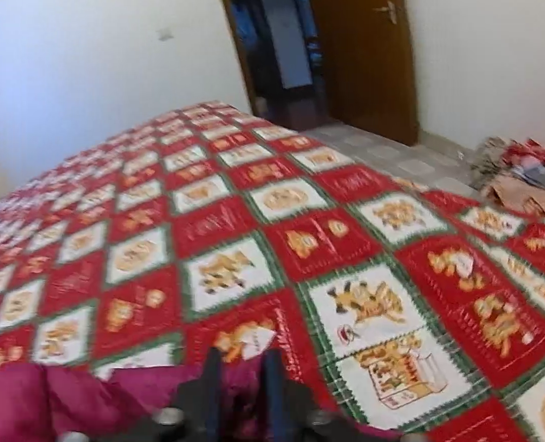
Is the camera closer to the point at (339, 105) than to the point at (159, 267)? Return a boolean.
False
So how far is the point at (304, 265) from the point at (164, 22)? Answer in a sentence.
A string stretched from the point at (304, 265) to the point at (164, 22) would measure 7.1 ft.
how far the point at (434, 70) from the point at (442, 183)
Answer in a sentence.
The direct distance between the point at (434, 70) and the point at (442, 183) works out to 2.5 ft.
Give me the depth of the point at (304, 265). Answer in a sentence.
Along the camera's viewing axis, the point at (304, 265) is 0.9 ft out.
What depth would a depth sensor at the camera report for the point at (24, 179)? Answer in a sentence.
From the lens, the point at (24, 179) is about 5.5 ft away.
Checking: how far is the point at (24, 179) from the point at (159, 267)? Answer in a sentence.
The vector from the point at (24, 179) to the point at (159, 267) has a length of 7.0 ft.
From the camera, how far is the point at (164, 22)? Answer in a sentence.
The picture puts the point at (164, 22) at a depth of 5.7 ft.
